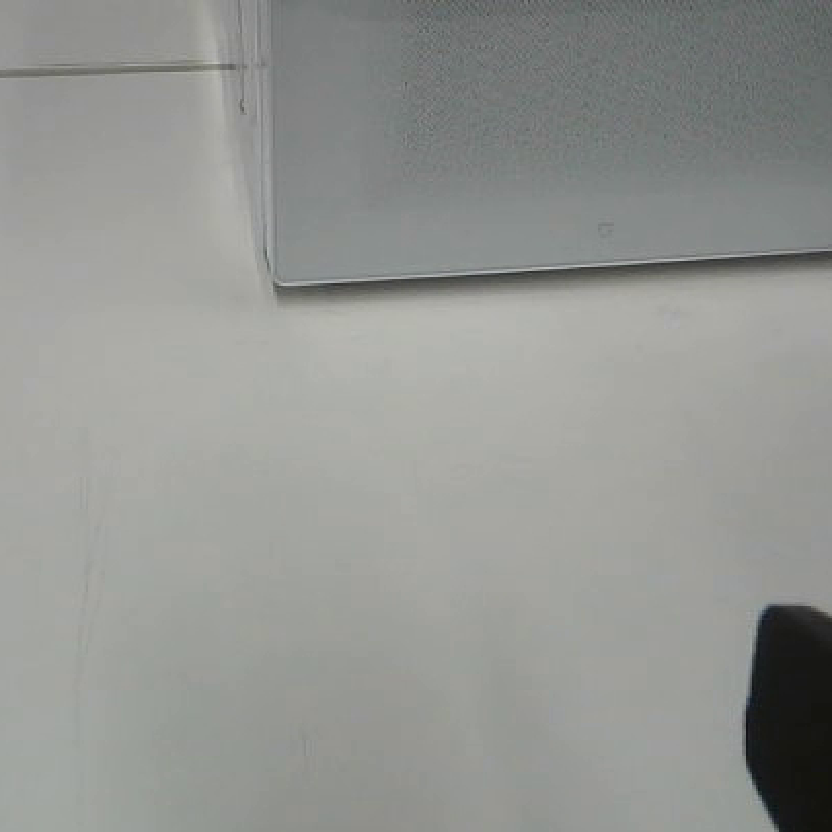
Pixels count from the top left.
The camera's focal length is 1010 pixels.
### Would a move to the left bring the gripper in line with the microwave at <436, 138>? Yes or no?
No.

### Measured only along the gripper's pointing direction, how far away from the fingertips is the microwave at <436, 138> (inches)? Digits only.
14.8

